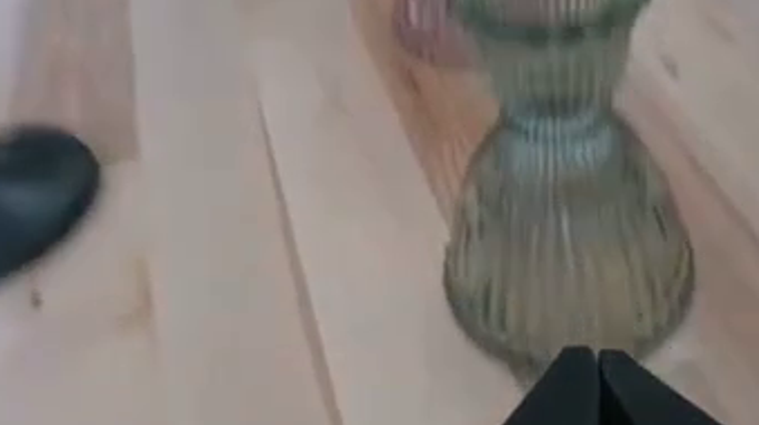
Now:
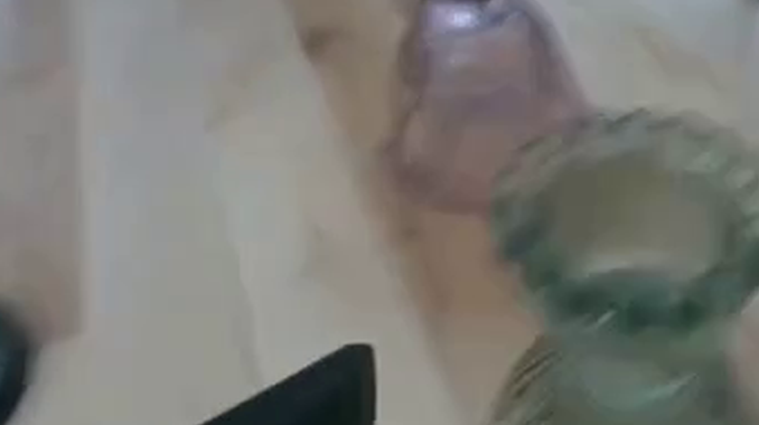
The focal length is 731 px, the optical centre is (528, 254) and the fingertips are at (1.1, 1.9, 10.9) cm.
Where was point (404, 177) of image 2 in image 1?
[405, 37]
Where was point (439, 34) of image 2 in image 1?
out of view
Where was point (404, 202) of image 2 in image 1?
[405, 56]
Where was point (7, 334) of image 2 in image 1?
[82, 152]
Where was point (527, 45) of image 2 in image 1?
out of view
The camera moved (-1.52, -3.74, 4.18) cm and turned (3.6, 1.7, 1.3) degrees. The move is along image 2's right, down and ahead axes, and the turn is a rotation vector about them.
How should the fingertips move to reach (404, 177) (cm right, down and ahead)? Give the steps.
Match in image 1: (405, 37)
Lens distortion: small
With the camera's turn undone = (405, 37) rotated by (-3.6, -1.7, -1.3) degrees = (380, 88)
Shift in y = 88 - 177 = -89 px
Pixels from centre = 88 - 254 = -166 px
Depth = (focal length * move down - pixels from centre * move ahead) / shift = (731 * (-3.74) - (-166) * 4.18) / (-89) = (-2733.94 - (-693.88)) / (-89) = -2040.06 / (-89) = 22.9 cm
Right of the camera = (x - centre x) * depth / focal length = (404 - 528) * 22.9 / 731 = -3.9 cm
Down from the camera = (y - centre y) * depth / focal length = (177 - 254) * 22.9 / 731 = -2.4 cm
Offset = (right, down, depth) - fingertips = (-3.9, -2.4, 22.9) - (1.1, 1.9, 10.9) = (-5.0, -4.3, 12.0) cm
Would the fingertips close on that exact spot? no
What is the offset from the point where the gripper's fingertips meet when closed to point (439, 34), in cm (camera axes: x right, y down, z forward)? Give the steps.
Match in image 1: out of view, so can't triangulate
Estimated depth ~ 20.7 cm
Right of the camera = (x - centre x) * depth / focal length = (439 - 528) * 20.7 / 731 = -2.5 cm
Down from the camera = (y - centre y) * depth / focal length = (34 - 254) * 20.7 / 731 = -6.2 cm
Offset = (right, down, depth) - fingertips = (-2.5, -6.2, 20.7) - (1.1, 1.9, 10.9) = (-3.6, -8.1, 9.8) cm
Would the fingertips close on that exact spot? no
